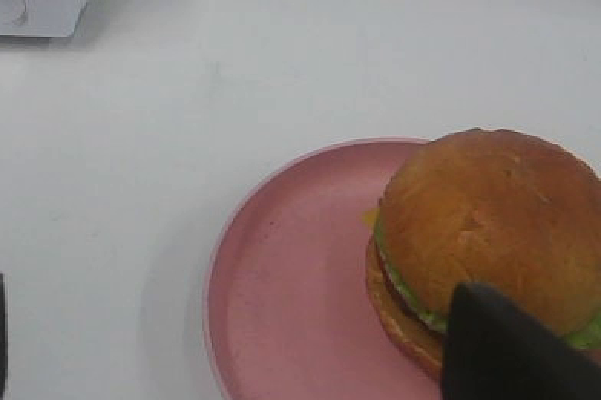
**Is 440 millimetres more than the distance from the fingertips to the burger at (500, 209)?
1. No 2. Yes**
2

